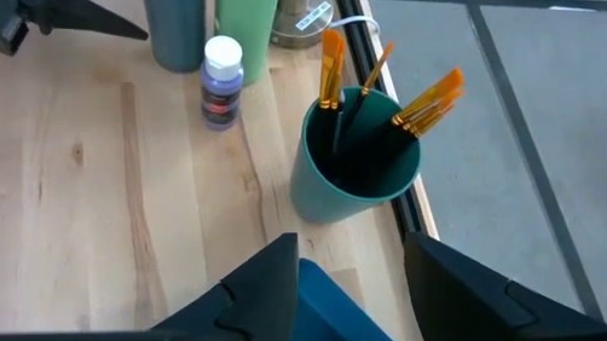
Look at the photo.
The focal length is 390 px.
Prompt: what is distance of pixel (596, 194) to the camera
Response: The depth is 1.57 metres.

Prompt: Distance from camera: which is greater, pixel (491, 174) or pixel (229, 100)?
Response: The farther one is pixel (491, 174).

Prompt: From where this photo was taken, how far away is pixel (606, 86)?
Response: I'd say 1.82 metres.

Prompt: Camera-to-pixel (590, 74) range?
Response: I'd estimate 1.82 metres.

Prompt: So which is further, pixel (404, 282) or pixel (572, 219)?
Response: I think pixel (572, 219).

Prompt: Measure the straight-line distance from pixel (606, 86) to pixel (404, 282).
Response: The distance is about 2.05 metres.

